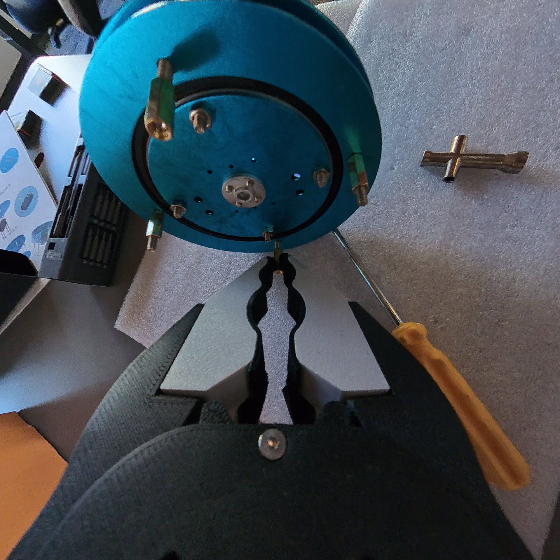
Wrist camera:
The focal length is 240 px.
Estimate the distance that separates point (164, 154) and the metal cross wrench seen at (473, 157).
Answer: 6.0 in.
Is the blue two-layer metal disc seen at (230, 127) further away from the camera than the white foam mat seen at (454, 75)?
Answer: No.
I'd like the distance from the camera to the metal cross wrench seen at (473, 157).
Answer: 4.9 in.
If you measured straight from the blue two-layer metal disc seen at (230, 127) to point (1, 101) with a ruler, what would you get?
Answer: 132.6 in.
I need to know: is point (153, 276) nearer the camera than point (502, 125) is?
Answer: No.
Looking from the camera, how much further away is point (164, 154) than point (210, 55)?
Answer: 0.9 in.
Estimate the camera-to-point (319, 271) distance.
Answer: 5.9 in.
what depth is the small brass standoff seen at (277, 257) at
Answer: 5.3 in.
